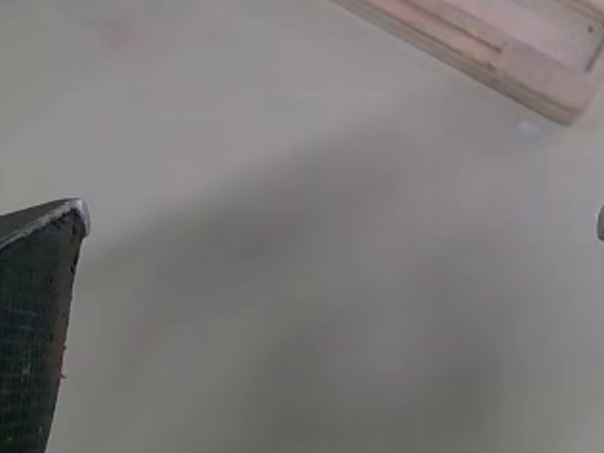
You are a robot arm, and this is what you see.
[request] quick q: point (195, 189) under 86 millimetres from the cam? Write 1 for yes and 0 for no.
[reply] 0
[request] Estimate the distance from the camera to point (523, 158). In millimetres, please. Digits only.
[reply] 217
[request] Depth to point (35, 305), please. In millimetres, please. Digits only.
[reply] 84
